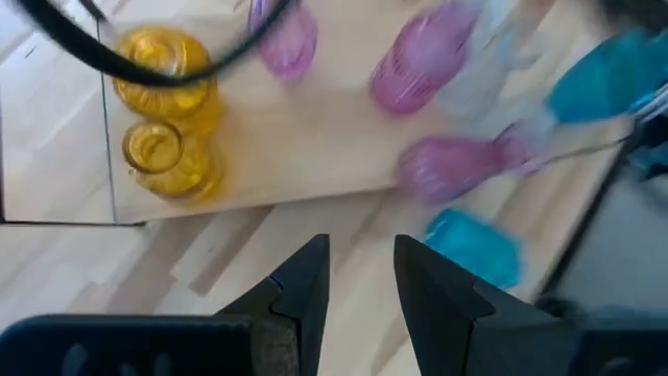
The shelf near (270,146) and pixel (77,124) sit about 21 cm from each other.
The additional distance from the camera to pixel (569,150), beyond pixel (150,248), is 10 cm.
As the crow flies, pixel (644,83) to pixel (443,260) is 41 cm.
